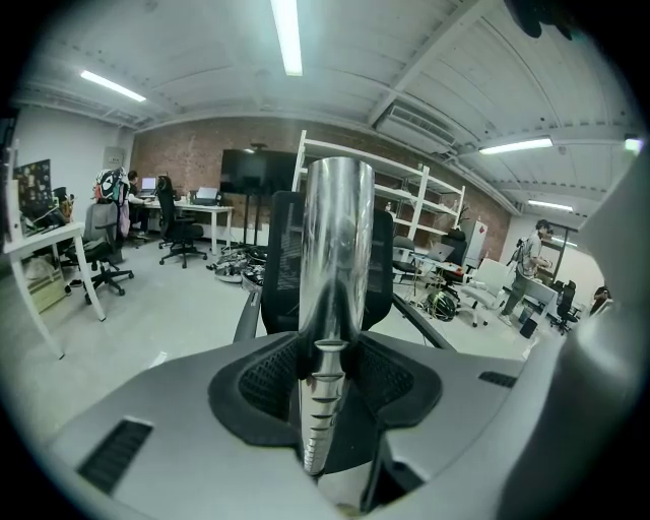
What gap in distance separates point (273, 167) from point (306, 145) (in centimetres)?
61.4

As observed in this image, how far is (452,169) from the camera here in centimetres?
270.4

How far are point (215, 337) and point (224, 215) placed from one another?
256.3 centimetres

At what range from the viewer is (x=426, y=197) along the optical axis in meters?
2.964

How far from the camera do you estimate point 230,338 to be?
99.0 cm

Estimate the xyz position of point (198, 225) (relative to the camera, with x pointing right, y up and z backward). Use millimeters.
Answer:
(-1929, 487, -1982)

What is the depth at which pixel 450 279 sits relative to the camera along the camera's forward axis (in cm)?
213.0

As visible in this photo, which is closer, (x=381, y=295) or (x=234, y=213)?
(x=381, y=295)

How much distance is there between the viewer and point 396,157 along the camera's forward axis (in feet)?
8.865

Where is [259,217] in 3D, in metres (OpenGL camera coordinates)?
(-1.216, 0.755, -2.767)

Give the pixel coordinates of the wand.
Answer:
(337, 244)

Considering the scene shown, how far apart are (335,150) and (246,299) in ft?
7.881

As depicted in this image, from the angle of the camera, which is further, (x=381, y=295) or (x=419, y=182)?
(x=419, y=182)

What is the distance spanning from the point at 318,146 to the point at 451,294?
3.385 m

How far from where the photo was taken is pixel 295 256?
1.688 feet

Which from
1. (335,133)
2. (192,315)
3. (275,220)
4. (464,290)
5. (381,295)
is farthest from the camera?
(335,133)

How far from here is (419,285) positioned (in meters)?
2.597

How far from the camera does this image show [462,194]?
2.298 metres
